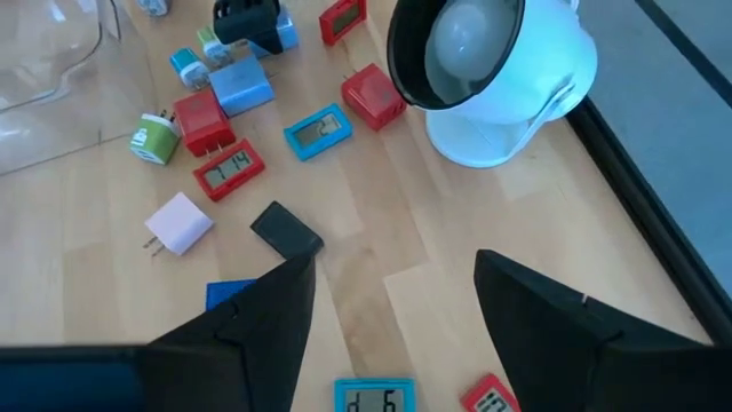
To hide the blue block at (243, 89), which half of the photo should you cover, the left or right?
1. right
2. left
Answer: 2
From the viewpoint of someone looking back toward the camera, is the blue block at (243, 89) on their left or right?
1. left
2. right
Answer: 2
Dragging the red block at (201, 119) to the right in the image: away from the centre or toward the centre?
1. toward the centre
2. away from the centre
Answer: 1
